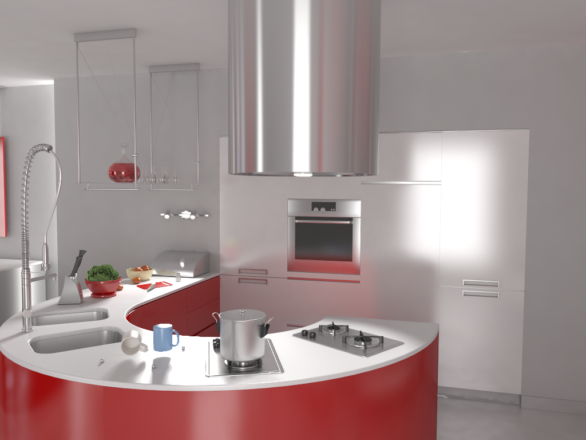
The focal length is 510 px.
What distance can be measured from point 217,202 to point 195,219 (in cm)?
26

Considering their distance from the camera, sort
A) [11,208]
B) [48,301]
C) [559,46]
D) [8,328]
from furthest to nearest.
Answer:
[11,208], [559,46], [48,301], [8,328]

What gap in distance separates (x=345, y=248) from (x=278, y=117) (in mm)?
2279

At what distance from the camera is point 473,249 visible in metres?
3.78

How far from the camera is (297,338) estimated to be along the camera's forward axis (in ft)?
7.91

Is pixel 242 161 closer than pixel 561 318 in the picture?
Yes

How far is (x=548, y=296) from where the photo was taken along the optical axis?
144 inches

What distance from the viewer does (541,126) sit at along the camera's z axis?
11.8 ft

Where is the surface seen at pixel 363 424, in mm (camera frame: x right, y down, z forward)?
(282, 822, 2040)

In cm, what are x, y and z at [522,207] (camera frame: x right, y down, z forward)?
(166, -9, 367)

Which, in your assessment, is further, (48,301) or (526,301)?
(526,301)

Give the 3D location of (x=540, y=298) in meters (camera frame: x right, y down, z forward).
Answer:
(1.79, 0.57, 3.67)

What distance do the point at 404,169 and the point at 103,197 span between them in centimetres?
268

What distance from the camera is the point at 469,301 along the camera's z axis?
3.80 meters

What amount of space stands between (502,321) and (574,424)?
80cm

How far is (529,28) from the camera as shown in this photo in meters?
3.17

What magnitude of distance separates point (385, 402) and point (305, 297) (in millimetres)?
2052

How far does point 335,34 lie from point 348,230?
7.54ft

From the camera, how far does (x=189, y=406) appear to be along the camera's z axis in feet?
6.01

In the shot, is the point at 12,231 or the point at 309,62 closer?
the point at 309,62

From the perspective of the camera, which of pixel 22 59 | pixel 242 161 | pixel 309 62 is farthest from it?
pixel 22 59

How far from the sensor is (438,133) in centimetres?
380

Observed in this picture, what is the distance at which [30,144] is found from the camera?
504 cm
